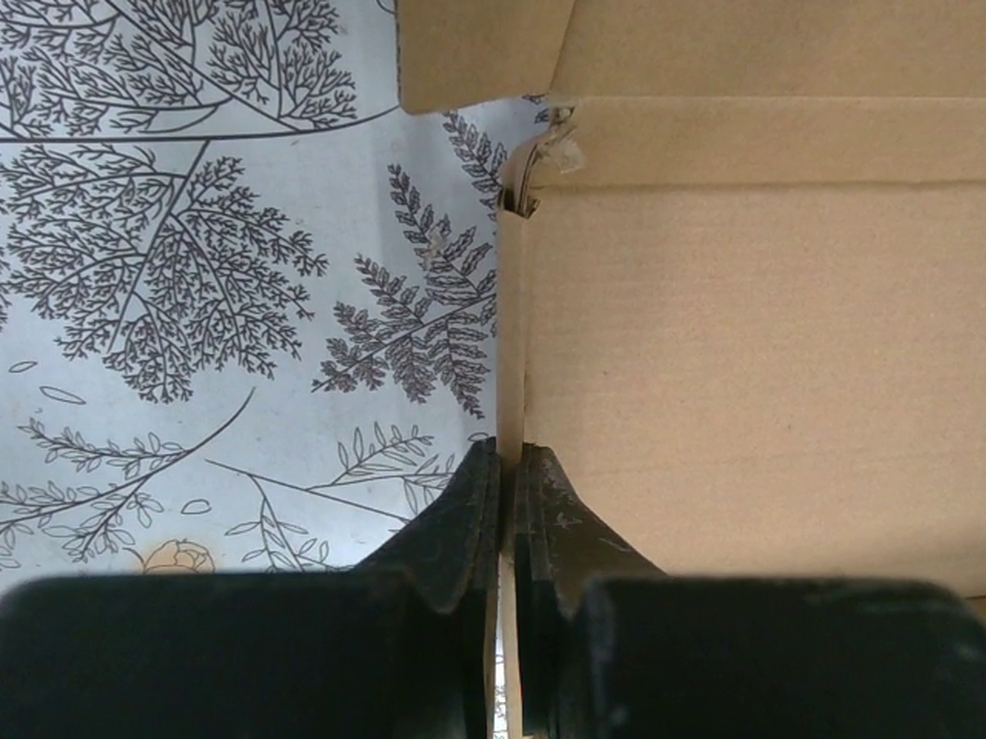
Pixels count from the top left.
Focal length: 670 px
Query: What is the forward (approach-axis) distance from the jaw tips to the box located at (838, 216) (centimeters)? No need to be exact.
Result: About 5 centimeters
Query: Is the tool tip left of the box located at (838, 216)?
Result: Yes
